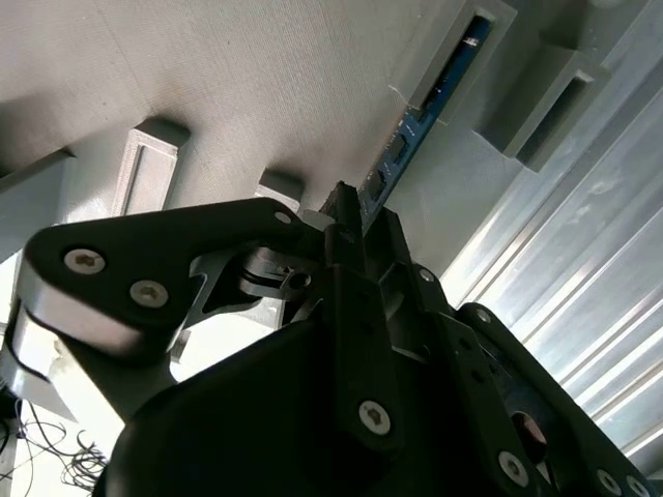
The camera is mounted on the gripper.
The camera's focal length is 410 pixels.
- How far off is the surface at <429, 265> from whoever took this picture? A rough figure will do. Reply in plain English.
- The surface at <429, 265> sits about 0.18 m away.
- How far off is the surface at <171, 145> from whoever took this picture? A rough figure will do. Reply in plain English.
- 0.14 m or so.
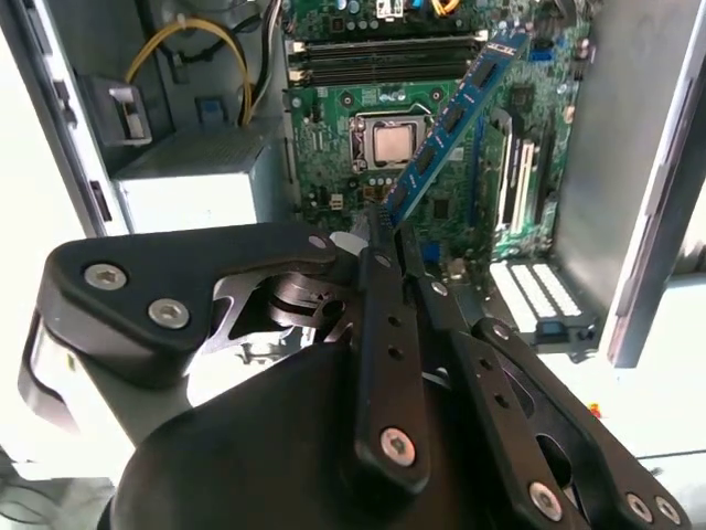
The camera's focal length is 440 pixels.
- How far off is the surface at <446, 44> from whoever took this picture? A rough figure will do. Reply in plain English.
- The surface at <446, 44> sits about 0.34 m away.
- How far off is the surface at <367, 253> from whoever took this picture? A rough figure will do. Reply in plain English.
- 0.13 m or so.
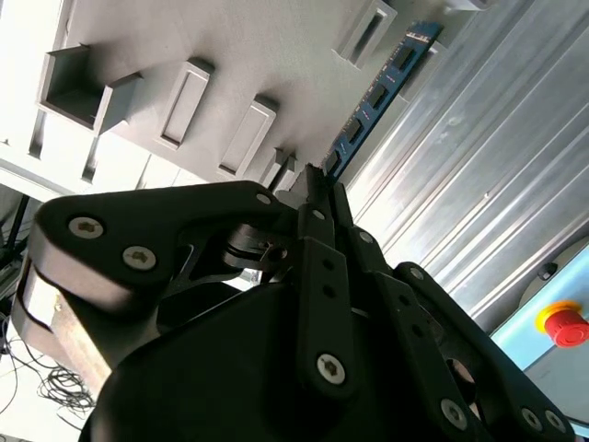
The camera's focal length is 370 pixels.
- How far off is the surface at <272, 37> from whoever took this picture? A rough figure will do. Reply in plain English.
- The surface at <272, 37> sits about 0.22 m away.
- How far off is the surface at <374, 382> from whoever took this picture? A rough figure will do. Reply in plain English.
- 0.08 m or so.
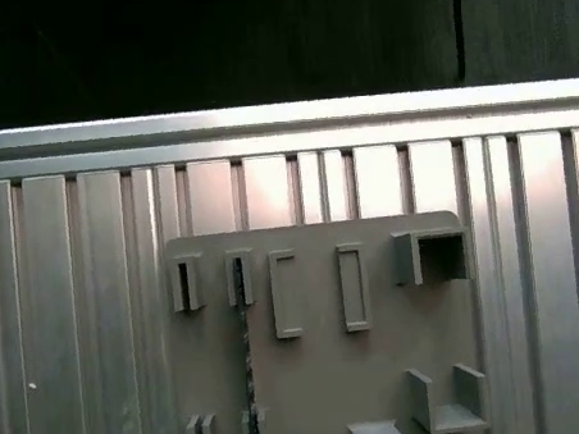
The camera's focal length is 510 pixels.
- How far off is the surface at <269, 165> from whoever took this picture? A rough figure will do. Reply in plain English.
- The surface at <269, 165> sits about 0.37 m away.
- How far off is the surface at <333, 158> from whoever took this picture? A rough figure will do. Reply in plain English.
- 0.37 m or so.
